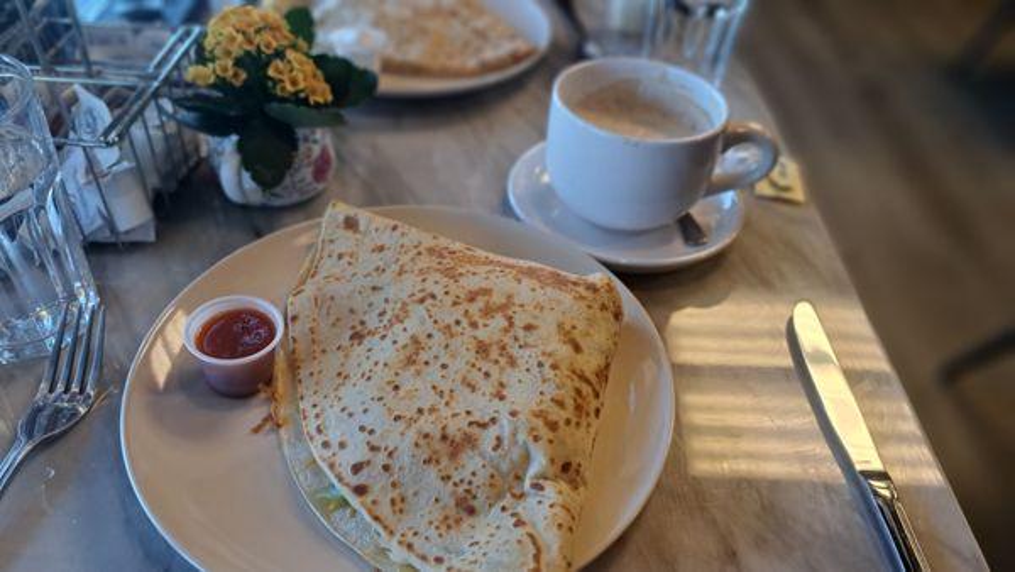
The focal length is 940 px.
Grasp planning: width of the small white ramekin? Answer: Roughly 5.1 centimeters.
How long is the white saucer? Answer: Roughly 14.1 centimeters.
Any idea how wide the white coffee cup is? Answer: Roughly 10.0 centimeters.
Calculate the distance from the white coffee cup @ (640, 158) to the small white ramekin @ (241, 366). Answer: Roughly 24.4 centimeters.
